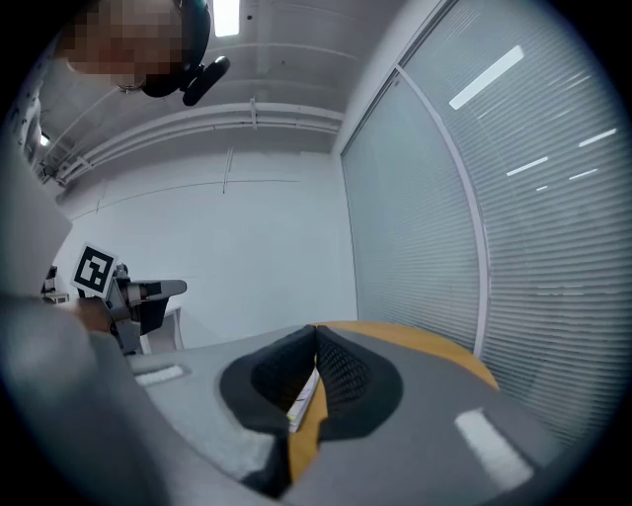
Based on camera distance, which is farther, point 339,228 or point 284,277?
point 339,228

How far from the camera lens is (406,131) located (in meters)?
0.695

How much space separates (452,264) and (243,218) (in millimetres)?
1817

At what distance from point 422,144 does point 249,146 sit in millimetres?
2020

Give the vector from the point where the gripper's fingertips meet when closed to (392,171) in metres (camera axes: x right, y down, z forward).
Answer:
(0.529, -0.620, 0.778)

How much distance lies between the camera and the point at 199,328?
1300 millimetres

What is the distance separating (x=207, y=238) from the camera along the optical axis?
1435 mm

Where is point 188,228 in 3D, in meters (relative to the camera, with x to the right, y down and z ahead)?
(-1.464, -0.287, 1.384)

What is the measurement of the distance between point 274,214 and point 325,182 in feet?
2.611

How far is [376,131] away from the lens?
96.1cm

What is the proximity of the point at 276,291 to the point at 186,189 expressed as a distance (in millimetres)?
1678

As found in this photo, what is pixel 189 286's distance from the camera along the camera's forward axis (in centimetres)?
132.7

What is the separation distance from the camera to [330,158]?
1901 mm

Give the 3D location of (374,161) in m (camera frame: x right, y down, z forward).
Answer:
(0.472, -0.748, 1.051)

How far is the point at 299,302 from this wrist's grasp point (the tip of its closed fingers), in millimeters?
1558

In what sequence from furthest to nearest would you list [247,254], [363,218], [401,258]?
[247,254] → [363,218] → [401,258]

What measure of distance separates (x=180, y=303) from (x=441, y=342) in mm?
2218

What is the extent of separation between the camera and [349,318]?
1532 mm

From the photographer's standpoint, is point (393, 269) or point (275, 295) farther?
point (275, 295)

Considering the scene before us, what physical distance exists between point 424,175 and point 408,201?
0.178 meters

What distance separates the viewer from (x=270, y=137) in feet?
5.777

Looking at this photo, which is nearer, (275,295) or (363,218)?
(363,218)

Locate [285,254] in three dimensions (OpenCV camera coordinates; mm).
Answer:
(-334, 6, 1611)

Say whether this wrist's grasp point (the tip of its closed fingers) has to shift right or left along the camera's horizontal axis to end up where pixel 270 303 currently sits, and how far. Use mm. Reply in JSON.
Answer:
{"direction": "left", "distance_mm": 487}

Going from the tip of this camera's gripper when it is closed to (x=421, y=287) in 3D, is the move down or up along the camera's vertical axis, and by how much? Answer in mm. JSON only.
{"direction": "down", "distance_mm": 133}

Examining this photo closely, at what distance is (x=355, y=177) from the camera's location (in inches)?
54.25

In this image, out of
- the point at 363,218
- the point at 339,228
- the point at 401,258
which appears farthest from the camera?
the point at 339,228
